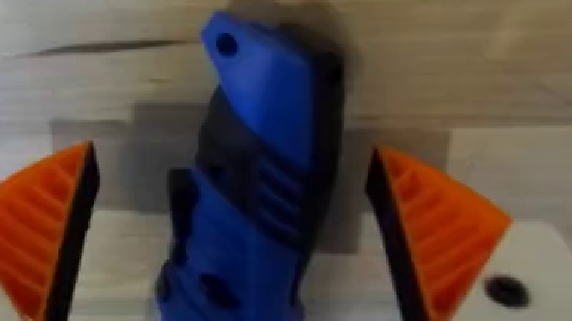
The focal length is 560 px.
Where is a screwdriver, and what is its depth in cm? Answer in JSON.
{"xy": [253, 186], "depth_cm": 17.6}
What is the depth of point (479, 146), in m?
0.206
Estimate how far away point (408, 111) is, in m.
0.202
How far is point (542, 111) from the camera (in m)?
0.199
